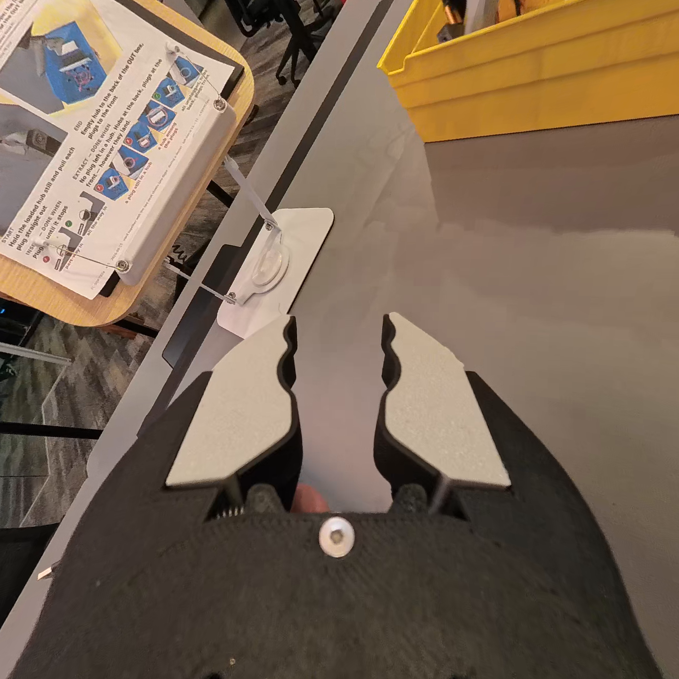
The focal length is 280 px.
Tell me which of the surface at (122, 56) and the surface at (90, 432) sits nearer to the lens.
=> surface at (122, 56)
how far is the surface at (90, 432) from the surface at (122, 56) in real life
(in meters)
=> 1.78
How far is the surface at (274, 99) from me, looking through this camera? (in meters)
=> 2.66
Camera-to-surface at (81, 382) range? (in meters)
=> 2.85
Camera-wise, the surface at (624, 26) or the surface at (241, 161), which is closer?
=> surface at (624, 26)
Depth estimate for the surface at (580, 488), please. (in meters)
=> 0.18
